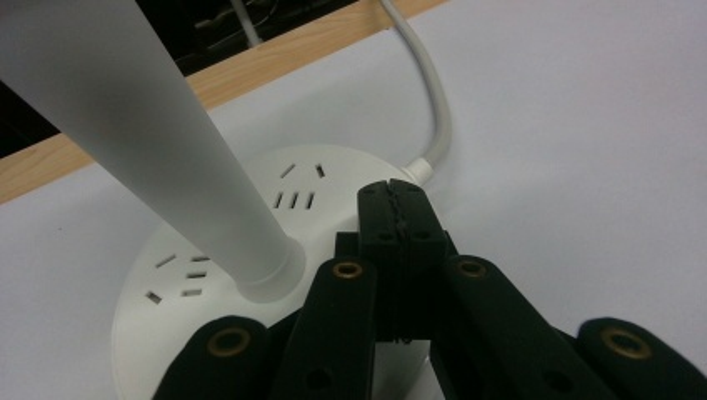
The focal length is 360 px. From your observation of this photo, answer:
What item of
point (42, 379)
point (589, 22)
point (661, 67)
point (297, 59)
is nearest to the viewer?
point (42, 379)

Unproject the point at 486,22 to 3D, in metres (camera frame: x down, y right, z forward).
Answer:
(-0.113, 0.084, 0.228)

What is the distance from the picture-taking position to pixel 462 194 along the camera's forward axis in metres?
0.157

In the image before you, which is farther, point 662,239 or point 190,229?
point 662,239

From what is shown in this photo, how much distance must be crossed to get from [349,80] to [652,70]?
0.512 ft

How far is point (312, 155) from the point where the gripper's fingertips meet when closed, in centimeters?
5.0

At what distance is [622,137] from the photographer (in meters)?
0.156

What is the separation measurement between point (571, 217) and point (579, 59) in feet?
0.335

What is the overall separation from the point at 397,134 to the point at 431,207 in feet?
0.329

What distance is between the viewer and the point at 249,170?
151 mm

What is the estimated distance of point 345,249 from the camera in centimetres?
9.0

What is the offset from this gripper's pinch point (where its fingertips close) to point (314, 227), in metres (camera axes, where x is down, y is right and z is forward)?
(0.002, -0.023, 0.012)

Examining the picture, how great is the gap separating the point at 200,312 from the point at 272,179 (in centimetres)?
5.6

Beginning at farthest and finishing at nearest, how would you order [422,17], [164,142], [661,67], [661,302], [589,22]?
1. [422,17]
2. [589,22]
3. [661,67]
4. [661,302]
5. [164,142]

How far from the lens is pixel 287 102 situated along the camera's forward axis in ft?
0.731

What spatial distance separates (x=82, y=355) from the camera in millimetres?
151

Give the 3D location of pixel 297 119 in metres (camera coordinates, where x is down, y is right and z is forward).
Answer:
(-0.047, -0.033, 0.211)

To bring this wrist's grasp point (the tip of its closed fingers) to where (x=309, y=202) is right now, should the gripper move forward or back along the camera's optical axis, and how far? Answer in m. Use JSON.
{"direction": "forward", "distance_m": 0.021}

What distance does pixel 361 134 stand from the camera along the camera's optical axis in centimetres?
19.2

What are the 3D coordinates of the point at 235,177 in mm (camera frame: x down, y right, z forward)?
(-5, -27, 84)

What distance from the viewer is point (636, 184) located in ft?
0.466

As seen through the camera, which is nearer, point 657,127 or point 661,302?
point 661,302

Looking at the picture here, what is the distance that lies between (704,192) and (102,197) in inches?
11.30

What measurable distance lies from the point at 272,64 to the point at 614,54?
0.221m

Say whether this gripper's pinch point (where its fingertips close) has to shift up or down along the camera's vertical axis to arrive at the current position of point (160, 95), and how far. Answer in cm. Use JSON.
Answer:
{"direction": "up", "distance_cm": 2.6}

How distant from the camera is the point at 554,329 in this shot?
5.6cm

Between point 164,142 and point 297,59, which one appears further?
point 297,59
